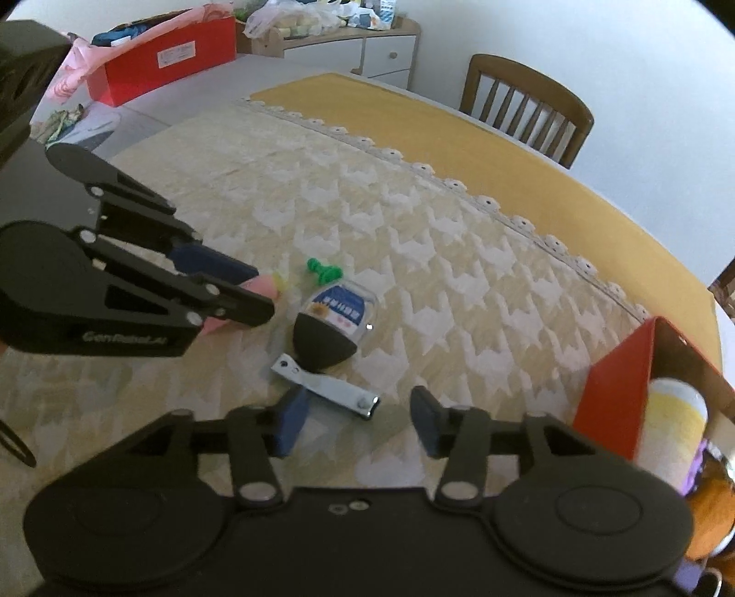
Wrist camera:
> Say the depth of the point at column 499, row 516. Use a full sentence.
The estimated depth of the point at column 499, row 516 from the camera is 1.9 inches.
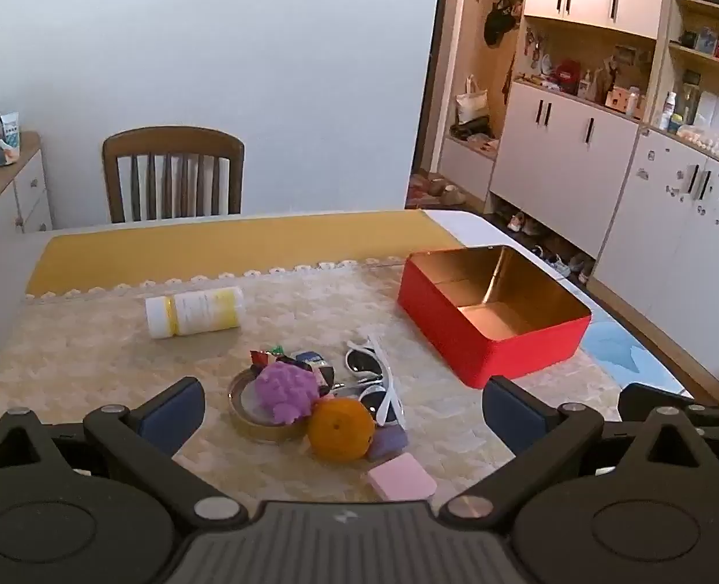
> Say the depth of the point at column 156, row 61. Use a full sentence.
The estimated depth of the point at column 156, row 61 from the camera is 40.0 inches.
